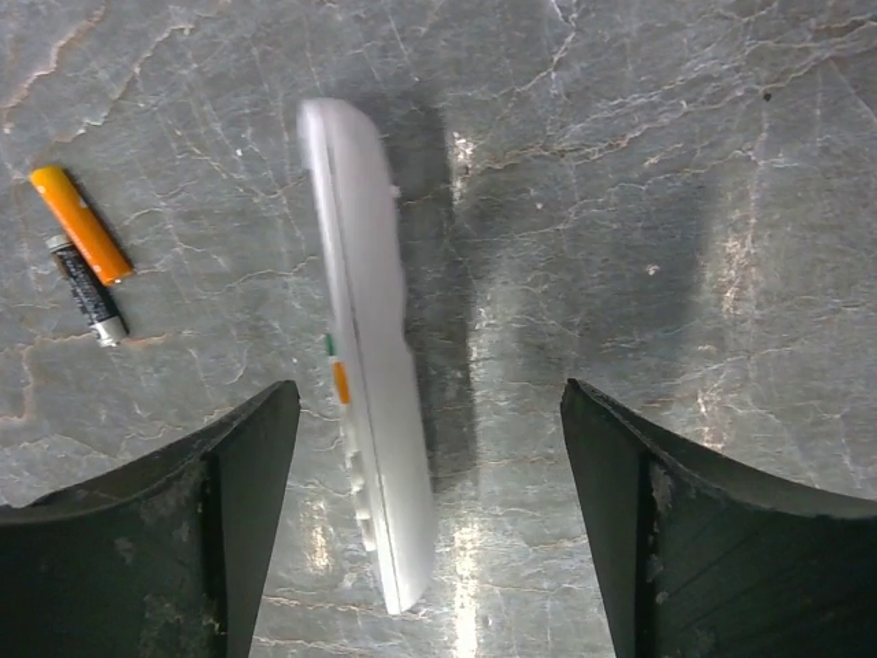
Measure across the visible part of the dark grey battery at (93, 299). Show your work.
Physical size ≈ 4.2 cm
Endpoints: (59, 236), (117, 342)
Apparent size = √((117 − 59)² + (342 − 236)²) = 121 px
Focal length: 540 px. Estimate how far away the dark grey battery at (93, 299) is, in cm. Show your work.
Depth = focal length × physical size ÷ apparent size = 540 × 4.2 ÷ 121 = 18.7 cm
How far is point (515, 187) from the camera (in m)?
0.14
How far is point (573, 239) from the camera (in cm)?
14.3
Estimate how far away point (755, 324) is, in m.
0.14
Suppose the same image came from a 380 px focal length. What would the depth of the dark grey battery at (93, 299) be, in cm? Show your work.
Depth = focal length × physical size ÷ apparent size = 380 × 4.2 ÷ 121 = 13.2 cm
